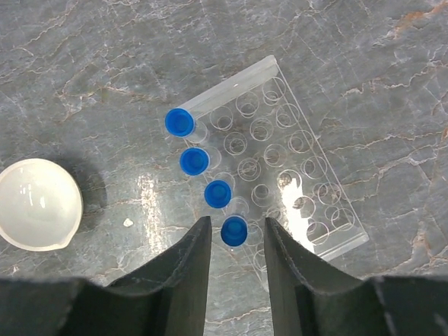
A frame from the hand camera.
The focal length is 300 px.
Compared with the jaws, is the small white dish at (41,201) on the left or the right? That's left.
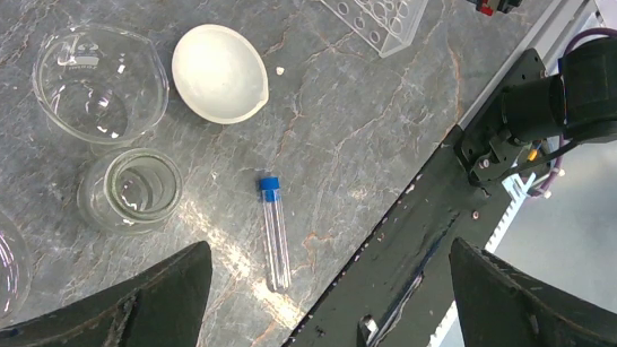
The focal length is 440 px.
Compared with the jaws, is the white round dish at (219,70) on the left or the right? That's left.
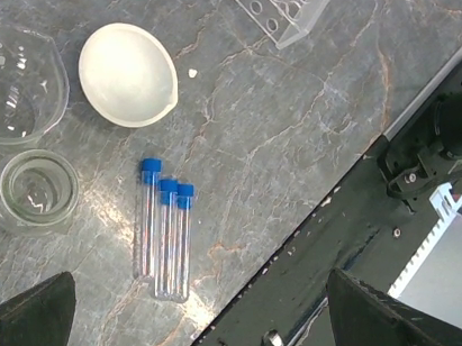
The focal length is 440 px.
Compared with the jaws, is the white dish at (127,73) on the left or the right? That's left.
